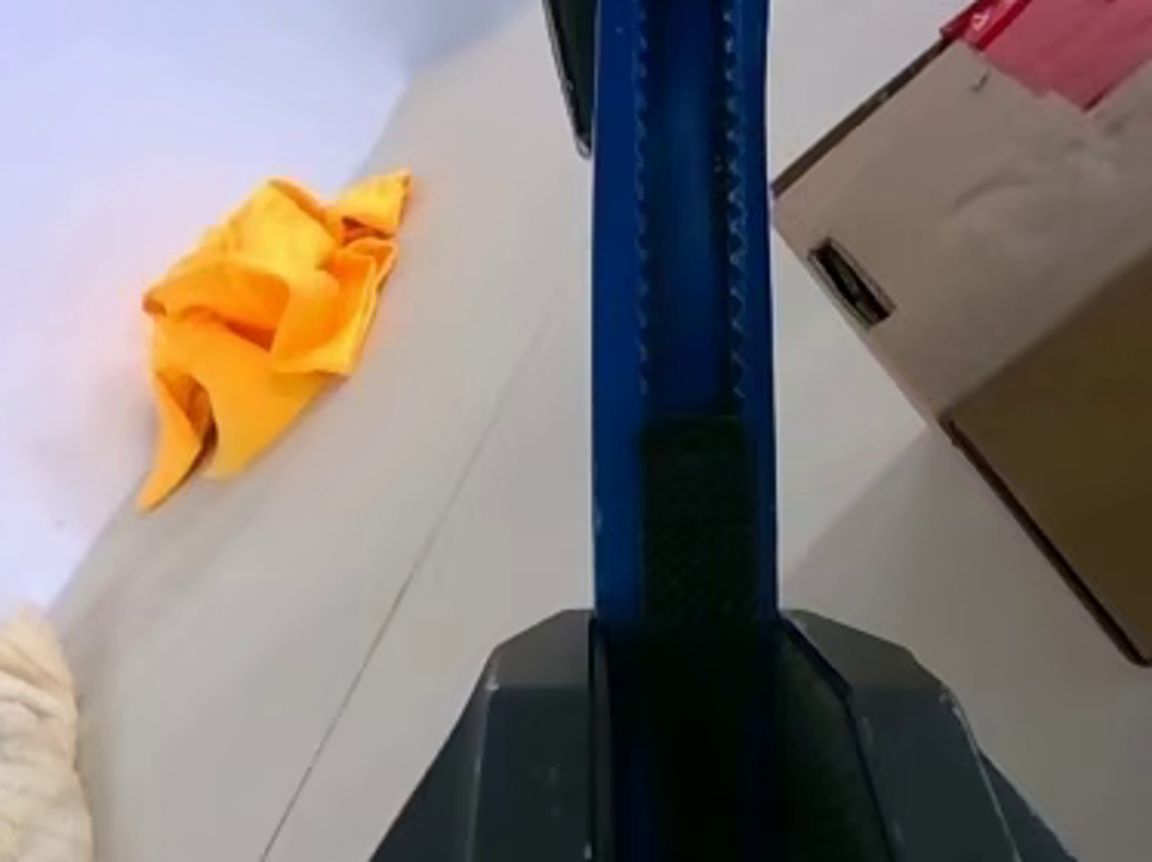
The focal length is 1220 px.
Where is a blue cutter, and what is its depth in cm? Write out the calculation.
Position in the image: (682, 294)
Endpoints: (592, 448), (774, 447)
Size in pixels = sqrt((774 - 592)**2 + (448 - 447)**2) = 182 px
True size ~ 1.4 cm
Depth = focal length * true size / size in pixels = 1220 * 1.4 / 182 = 9.4 cm
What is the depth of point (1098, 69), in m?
0.17
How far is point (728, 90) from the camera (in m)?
0.10
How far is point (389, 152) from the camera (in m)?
0.82
